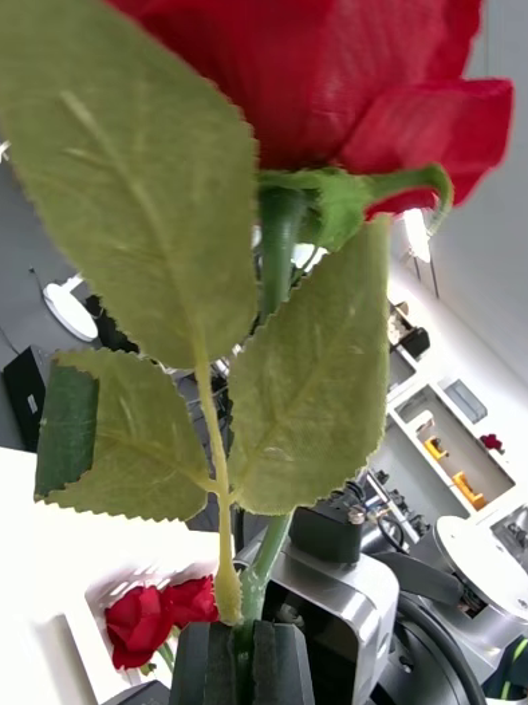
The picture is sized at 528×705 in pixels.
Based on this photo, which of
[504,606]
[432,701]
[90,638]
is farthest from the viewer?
[90,638]

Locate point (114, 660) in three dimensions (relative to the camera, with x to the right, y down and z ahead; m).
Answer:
(-0.155, 0.321, 0.525)

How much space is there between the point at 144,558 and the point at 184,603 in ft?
0.327

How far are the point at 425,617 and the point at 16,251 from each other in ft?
12.056

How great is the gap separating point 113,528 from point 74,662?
234 millimetres

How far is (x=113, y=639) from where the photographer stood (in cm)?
53.8

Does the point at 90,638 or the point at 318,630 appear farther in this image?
the point at 90,638

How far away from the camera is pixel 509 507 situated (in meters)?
5.018

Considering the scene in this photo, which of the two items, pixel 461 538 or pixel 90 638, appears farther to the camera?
pixel 90 638

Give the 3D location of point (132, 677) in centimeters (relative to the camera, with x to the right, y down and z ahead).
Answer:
(-14.1, 34.8, 53.8)

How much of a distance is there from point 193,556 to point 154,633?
14.2 cm

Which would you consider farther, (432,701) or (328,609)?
(432,701)

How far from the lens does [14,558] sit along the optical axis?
1.722ft

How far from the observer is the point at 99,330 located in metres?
3.640

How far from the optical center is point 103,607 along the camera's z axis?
560mm

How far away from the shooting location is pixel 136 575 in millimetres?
589

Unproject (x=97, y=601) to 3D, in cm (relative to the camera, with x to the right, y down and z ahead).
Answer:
(-18.2, 27.2, 55.3)

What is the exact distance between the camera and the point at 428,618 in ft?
0.705

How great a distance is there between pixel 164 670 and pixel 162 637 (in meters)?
0.076

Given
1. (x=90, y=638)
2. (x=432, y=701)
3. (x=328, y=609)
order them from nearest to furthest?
(x=328, y=609), (x=432, y=701), (x=90, y=638)

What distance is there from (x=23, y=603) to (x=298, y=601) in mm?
473

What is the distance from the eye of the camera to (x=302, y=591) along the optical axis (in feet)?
0.432

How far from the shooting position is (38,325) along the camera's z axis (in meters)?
2.923
